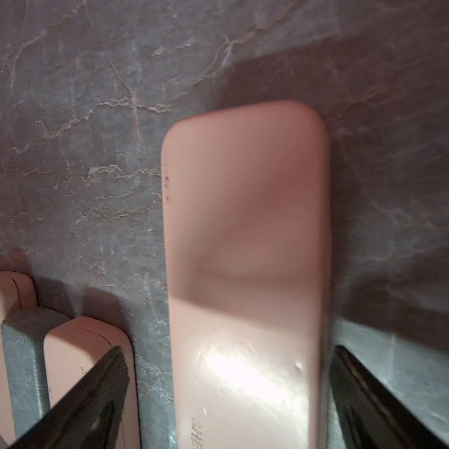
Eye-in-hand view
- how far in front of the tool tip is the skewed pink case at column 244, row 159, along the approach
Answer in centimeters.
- Around 3.3 cm to go.
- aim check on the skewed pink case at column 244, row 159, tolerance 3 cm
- No
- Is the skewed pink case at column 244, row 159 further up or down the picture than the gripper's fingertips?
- In the picture, the skewed pink case at column 244, row 159 appears further up.
